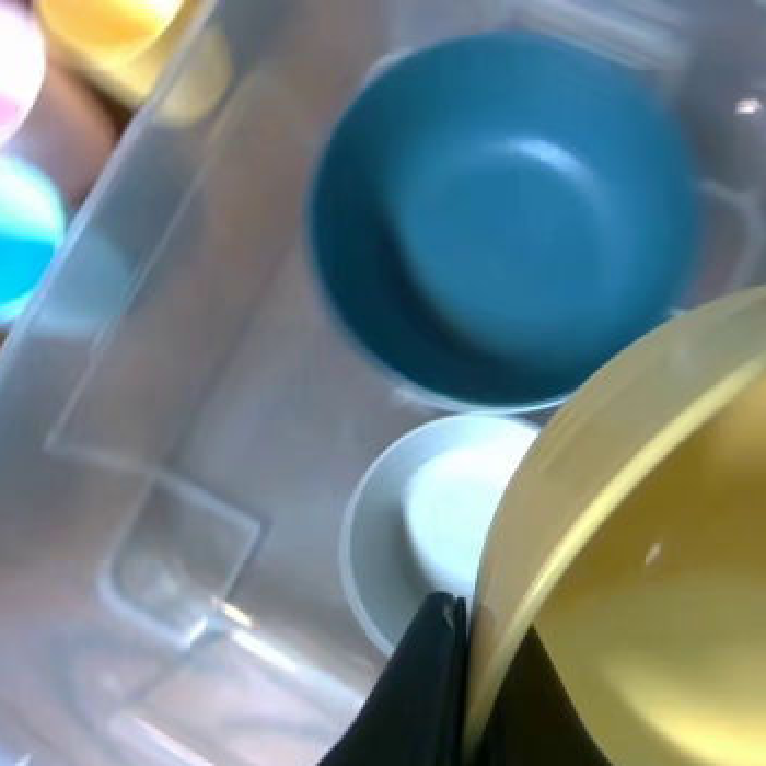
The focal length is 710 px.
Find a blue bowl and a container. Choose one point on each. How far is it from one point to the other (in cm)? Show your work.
Blue bowl: at (506, 200), depth ≈ 33.5 cm
Container: at (103, 627), depth ≈ 38.8 cm
Gap in the image plane ≈ 31.0 cm
Depth gap = 38.8 − 33.5 = 5.3 cm
Total distance = √(gap in the image plane² + depth gap²) = √(31.0² + 5.3²) = 31.4 cm
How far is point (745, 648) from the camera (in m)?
0.131
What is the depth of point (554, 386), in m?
0.301
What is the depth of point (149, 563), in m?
0.390
